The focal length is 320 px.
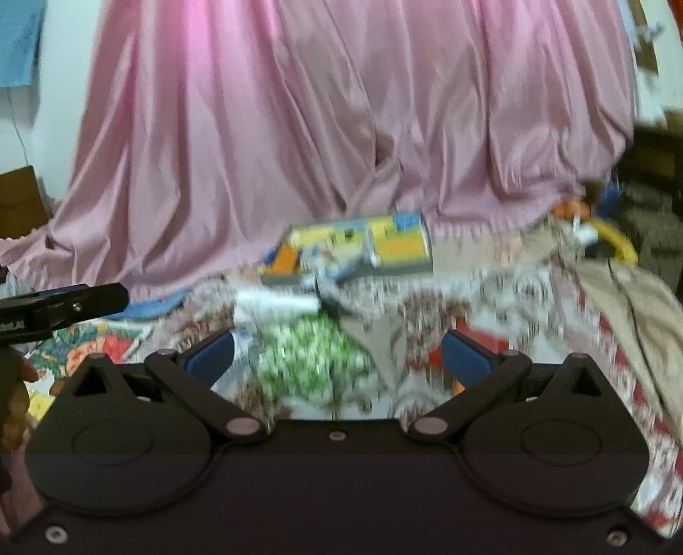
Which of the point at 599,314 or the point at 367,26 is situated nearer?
the point at 599,314

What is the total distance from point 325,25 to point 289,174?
1.419ft

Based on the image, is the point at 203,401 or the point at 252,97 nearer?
the point at 203,401

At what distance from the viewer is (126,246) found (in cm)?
70.5

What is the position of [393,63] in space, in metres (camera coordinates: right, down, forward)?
(0.133, -0.582, 0.730)

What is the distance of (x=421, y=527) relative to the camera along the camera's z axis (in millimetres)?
36

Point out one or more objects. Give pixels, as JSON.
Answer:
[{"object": "green-and-white fluffy cloth", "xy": [307, 354]}, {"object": "white cloth", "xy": [273, 305]}]

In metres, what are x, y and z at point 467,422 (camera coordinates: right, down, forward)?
(0.026, 0.032, 0.060)

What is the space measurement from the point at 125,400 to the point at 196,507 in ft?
0.12

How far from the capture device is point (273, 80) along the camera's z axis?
727 millimetres

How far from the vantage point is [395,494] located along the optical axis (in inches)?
1.70

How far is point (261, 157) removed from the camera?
0.78 meters

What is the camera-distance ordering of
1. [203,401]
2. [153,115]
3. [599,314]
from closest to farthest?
[203,401] → [599,314] → [153,115]

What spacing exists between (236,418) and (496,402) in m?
0.06

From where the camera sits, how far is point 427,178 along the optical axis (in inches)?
31.87

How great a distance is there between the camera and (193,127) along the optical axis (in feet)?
2.35

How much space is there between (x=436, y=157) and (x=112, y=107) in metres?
0.89

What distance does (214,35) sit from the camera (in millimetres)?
625
